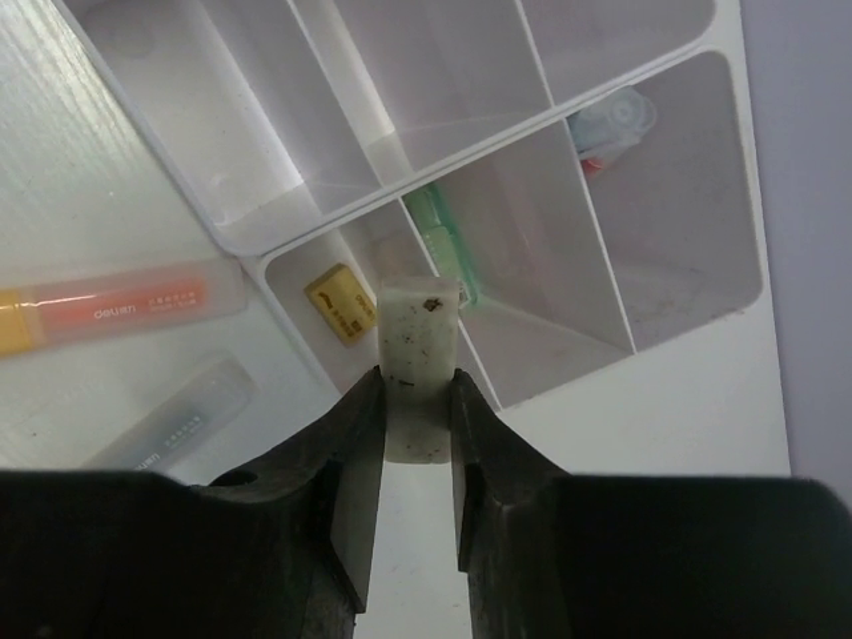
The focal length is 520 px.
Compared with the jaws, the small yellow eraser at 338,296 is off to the left.
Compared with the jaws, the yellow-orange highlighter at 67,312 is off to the left.
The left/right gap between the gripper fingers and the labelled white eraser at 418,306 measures one millimetre to the right.
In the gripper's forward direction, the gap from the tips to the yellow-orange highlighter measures forty millimetres.
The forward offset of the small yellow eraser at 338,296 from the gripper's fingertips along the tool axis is seventy-nine millimetres.
